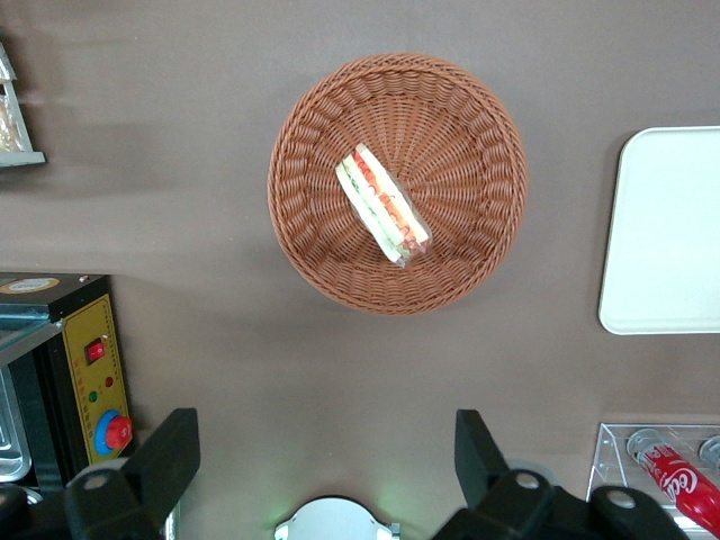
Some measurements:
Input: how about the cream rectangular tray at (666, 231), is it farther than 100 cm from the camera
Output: no
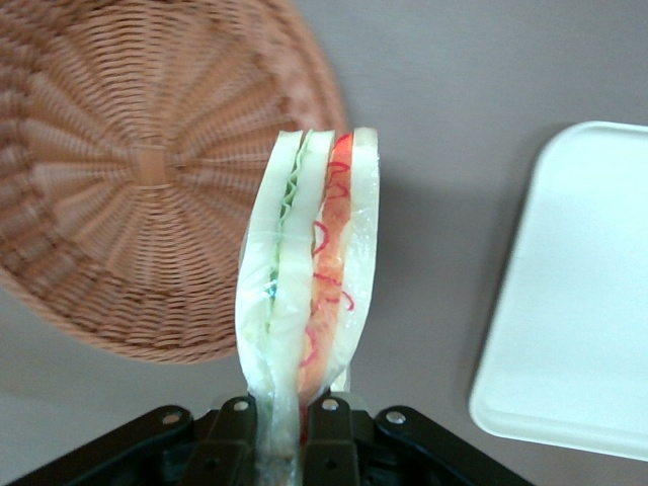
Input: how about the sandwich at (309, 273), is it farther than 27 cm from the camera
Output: no
